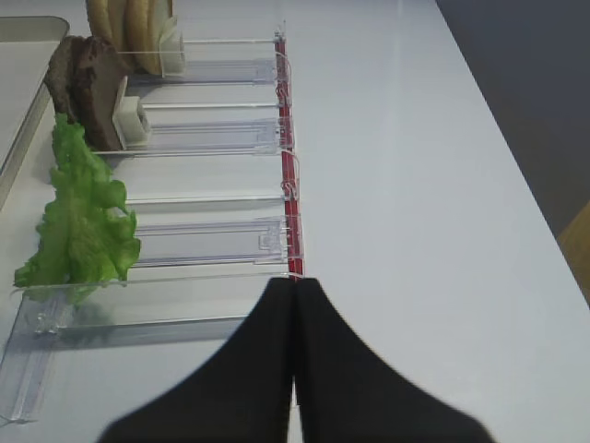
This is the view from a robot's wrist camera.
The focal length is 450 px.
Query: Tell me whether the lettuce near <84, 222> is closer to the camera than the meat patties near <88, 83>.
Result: yes
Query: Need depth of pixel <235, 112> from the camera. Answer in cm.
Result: 43 centimeters
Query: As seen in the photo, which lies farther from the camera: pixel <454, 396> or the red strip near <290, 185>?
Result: the red strip near <290, 185>
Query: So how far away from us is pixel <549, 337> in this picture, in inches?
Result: 12 inches
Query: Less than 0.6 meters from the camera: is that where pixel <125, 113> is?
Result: yes
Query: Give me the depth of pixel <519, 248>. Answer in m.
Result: 0.36 meters
